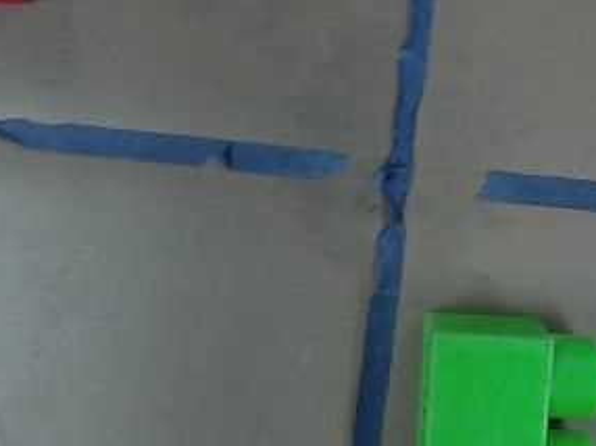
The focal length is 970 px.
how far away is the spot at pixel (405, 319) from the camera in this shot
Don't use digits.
Thirty-two centimetres
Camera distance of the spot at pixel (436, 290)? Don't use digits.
Thirty-two centimetres
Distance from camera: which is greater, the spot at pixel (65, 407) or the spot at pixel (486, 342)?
The spot at pixel (65, 407)
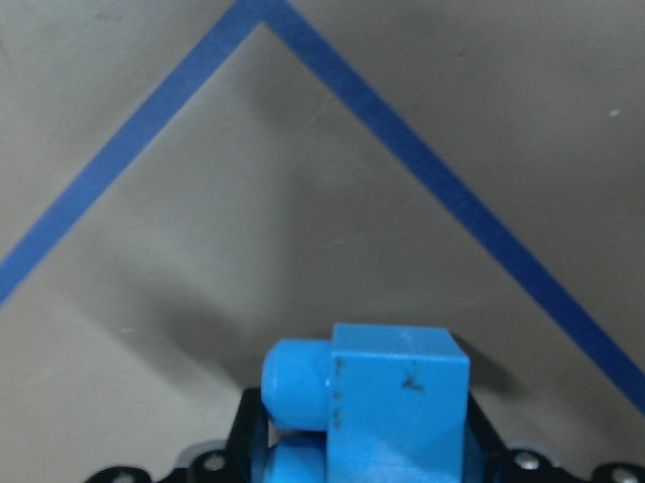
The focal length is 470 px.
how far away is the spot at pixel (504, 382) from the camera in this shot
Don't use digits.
Sixteen centimetres
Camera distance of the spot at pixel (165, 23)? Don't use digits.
Fifteen centimetres
